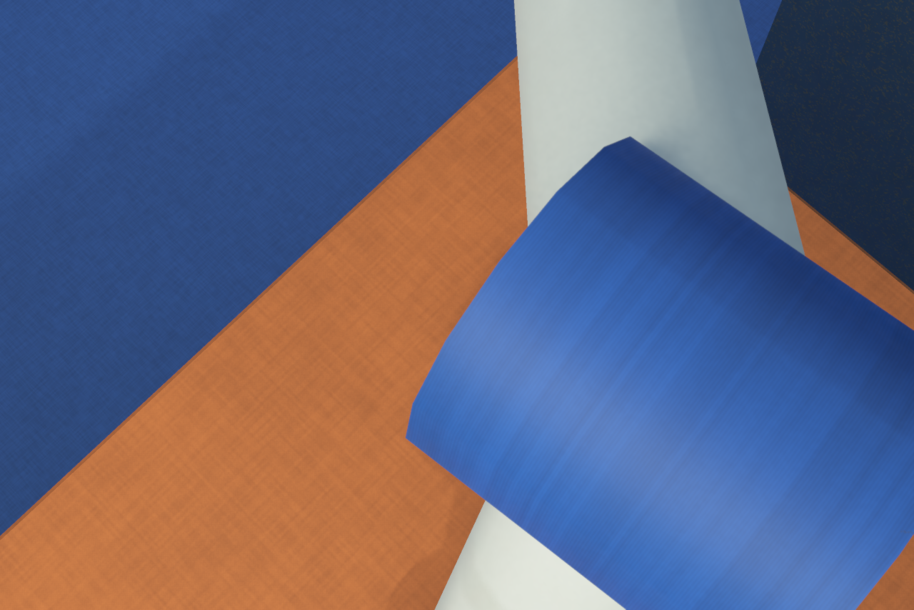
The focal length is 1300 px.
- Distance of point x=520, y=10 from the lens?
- ~0.232 m
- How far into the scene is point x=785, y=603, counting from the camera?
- ~0.149 m
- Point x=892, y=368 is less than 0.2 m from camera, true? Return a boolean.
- True
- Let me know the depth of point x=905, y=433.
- ~0.149 m
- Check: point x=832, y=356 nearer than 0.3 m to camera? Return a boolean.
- True
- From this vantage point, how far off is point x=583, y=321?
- ~0.153 m
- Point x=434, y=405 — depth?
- ~0.164 m
